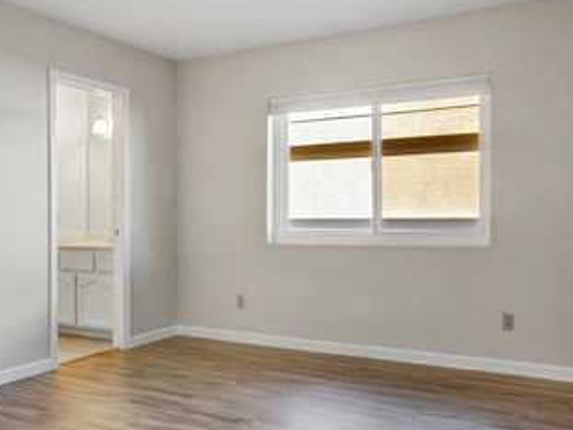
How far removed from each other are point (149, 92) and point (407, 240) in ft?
8.54

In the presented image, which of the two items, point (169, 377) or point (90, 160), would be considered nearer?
point (169, 377)

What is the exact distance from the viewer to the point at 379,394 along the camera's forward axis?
343cm

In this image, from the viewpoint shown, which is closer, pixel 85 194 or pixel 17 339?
pixel 17 339

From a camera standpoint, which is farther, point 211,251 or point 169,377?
point 211,251

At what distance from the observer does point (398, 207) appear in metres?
4.29

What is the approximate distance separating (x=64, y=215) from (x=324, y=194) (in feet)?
9.63

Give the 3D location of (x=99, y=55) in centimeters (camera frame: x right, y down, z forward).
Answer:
(-148, -127, 449)

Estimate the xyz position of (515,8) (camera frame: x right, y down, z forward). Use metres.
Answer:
(1.58, -1.43, 3.75)

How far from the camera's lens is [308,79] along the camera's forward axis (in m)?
4.60

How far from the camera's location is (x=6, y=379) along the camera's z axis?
3.82m

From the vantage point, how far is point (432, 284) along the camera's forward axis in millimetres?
4061

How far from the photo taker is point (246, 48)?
16.0ft

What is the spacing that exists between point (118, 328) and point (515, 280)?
318 centimetres

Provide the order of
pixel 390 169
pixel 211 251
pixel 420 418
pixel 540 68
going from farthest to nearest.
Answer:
pixel 211 251, pixel 390 169, pixel 540 68, pixel 420 418

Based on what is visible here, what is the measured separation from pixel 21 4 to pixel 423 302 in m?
3.51

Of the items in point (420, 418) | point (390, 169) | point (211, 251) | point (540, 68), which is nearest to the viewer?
point (420, 418)

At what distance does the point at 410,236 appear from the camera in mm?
4191

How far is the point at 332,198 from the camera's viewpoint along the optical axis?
4.62 metres

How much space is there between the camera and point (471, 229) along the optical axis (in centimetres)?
398

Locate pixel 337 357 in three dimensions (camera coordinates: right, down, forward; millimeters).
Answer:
(403, 1104, 4346)

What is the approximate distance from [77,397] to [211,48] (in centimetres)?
298

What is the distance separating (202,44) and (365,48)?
4.60ft
